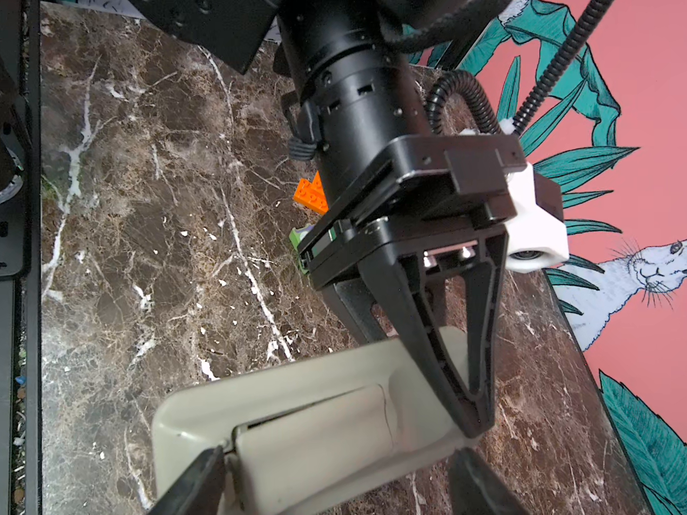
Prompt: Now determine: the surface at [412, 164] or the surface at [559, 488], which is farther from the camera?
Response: the surface at [559, 488]

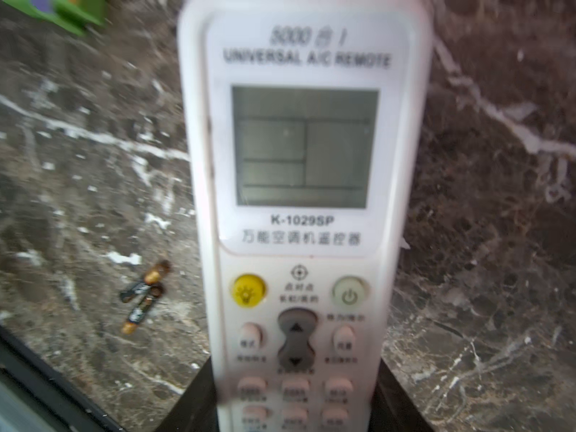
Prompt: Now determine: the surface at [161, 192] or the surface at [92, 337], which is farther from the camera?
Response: the surface at [92, 337]

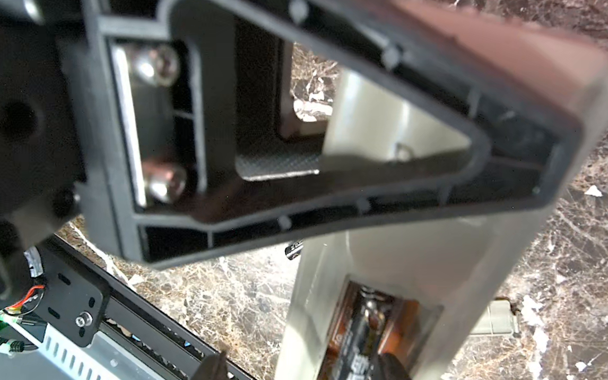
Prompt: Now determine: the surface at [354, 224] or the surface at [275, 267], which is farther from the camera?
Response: the surface at [275, 267]

